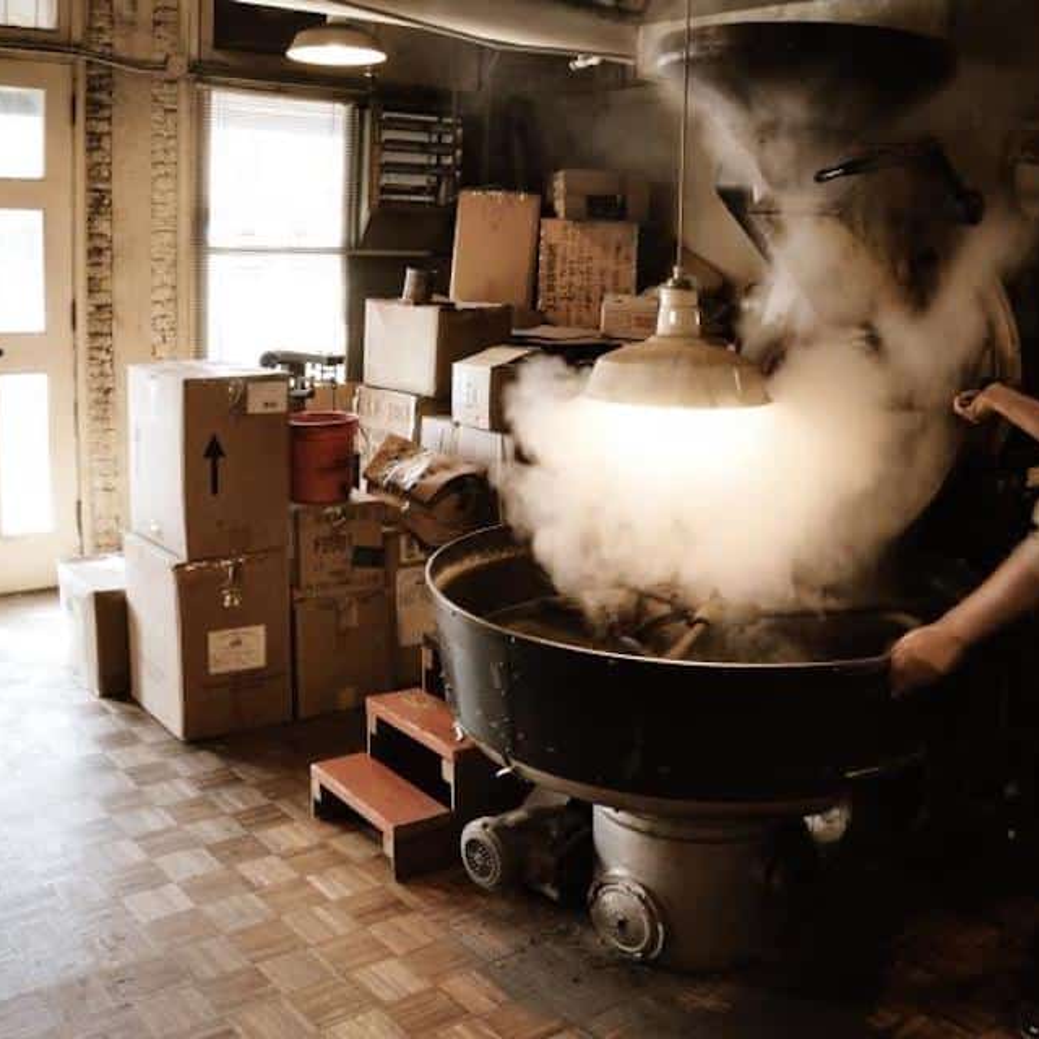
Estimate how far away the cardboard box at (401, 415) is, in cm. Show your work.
Opposite edges: (352, 411), (439, 411)
Real span ≈ 34.6 cm
Apparent span = 439 − 352 = 87 px
Focal length ≈ 1280 px
Distance = focal length × real span ÷ apparent span = 1280 × 34.6 ÷ 87 = 509.1 cm
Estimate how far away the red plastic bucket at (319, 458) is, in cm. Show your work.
Opposite edges: (323, 411), (323, 506)
Real span ≈ 33.2 cm
Apparent span = 506 − 411 = 95 px
Distance = focal length × real span ÷ apparent span = 1280 × 33.2 ÷ 95 = 447.3 cm
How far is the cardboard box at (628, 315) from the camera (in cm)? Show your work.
Opposite edges: (599, 315), (657, 315)
Real span ≈ 24.2 cm
Apparent span = 657 − 599 = 58 px
Distance = focal length × real span ÷ apparent span = 1280 × 24.2 ÷ 58 = 534.1 cm
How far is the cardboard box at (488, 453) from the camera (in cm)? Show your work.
Opposite edges: (456, 426), (510, 470)
Real span ≈ 24.4 cm
Apparent span = √((510 − 456)² + (470 − 426)²) = 70 px
Distance = focal length × real span ÷ apparent span = 1280 × 24.4 ÷ 70 = 446.2 cm
